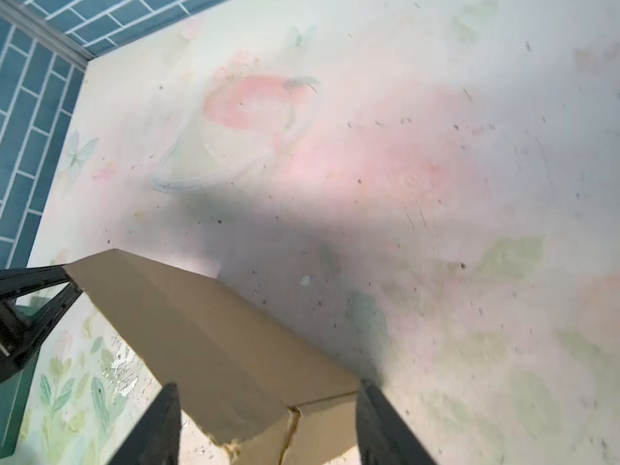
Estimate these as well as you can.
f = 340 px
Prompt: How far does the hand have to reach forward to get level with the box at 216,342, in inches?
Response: 3.3 inches.

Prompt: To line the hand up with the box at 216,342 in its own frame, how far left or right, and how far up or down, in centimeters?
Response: Left by 2.6 centimeters, down by 7.1 centimeters.

